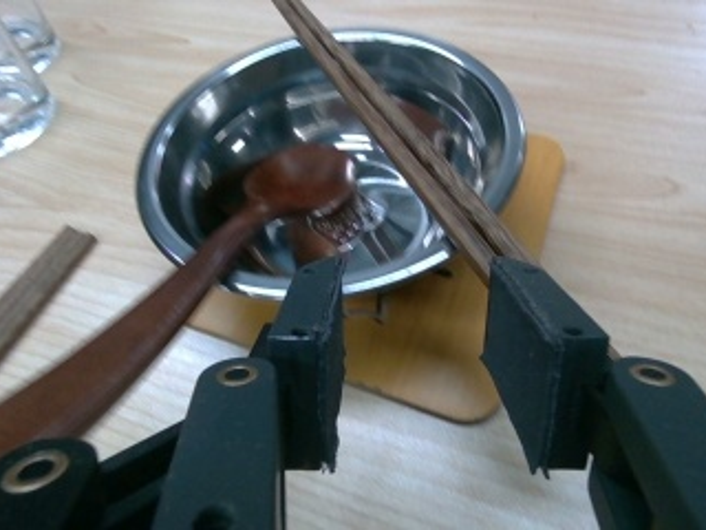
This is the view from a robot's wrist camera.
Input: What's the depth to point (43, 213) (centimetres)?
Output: 24.2 centimetres
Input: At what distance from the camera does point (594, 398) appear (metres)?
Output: 0.070 metres
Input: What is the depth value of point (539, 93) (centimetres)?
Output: 24.3 centimetres
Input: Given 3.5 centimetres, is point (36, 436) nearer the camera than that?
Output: No
